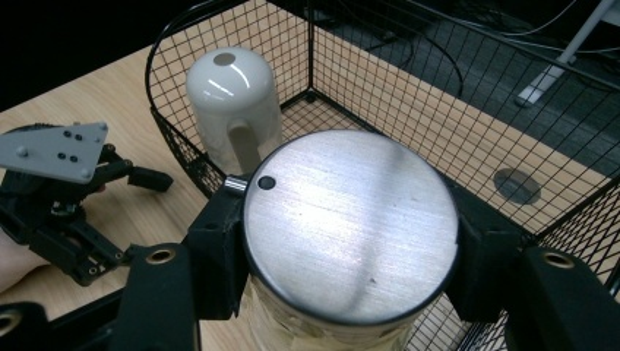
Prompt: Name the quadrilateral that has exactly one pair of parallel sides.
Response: A quadrilateral with exactly one pair of parallel sides is called a trapezoid, or a trapezium in British English.

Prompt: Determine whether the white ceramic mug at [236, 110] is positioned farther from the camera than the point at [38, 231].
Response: no

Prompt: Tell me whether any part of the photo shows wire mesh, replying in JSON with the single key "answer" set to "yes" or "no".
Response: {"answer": "yes"}

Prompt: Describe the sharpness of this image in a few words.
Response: Slightly soft and grainy.

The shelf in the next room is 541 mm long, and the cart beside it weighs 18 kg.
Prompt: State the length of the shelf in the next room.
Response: The shelf in the next room is 541 mm long.

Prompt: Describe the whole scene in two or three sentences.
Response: A container with a round, brushed silver lid is between black gripper fingers in the foreground. Behind it, a white mug sits upside down in a black wire basket on a light wood table. Another black gripper-like device with a grey plate is at the left, and cables lie on the dark floor in the background.

